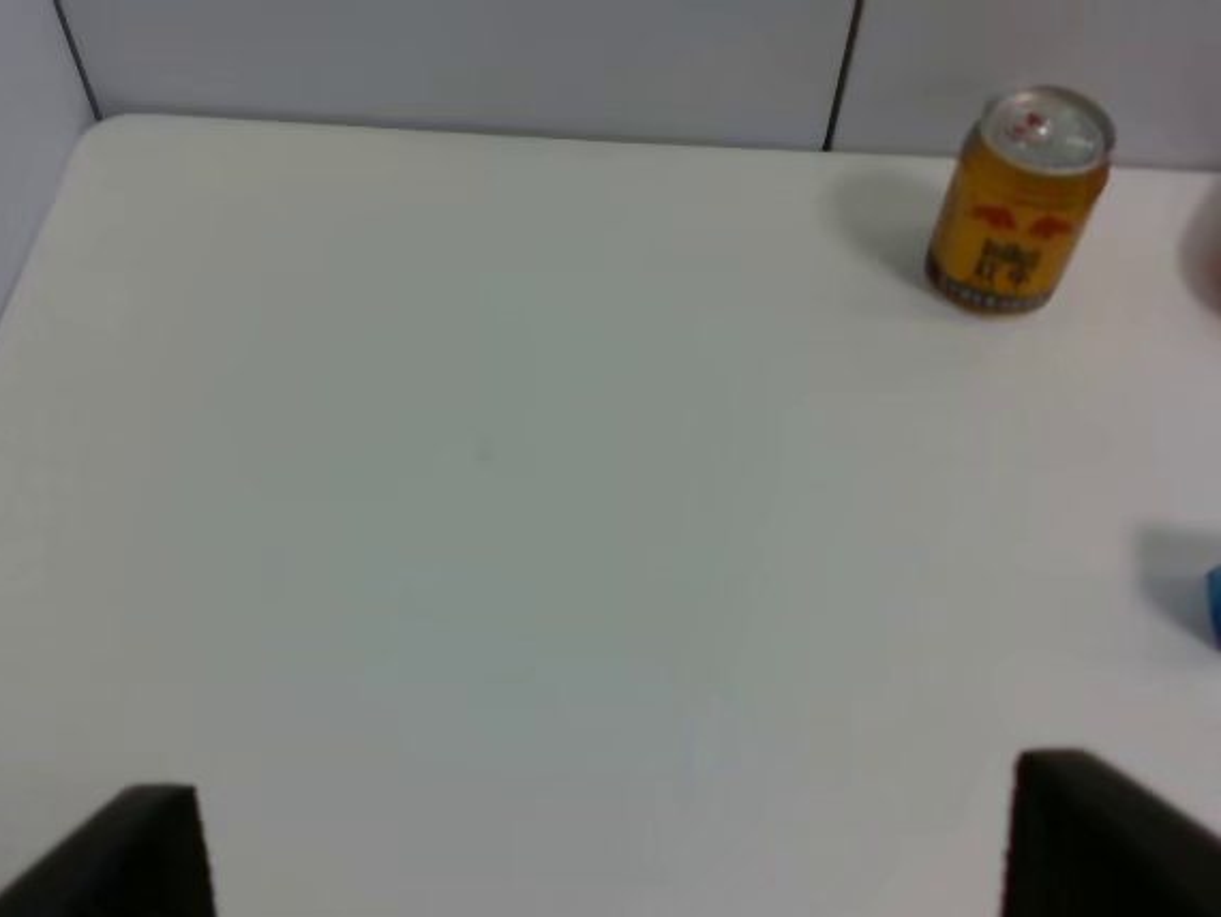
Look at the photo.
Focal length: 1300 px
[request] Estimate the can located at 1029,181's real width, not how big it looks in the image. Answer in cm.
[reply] 5.8 centimeters
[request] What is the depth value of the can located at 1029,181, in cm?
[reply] 53.7 centimeters
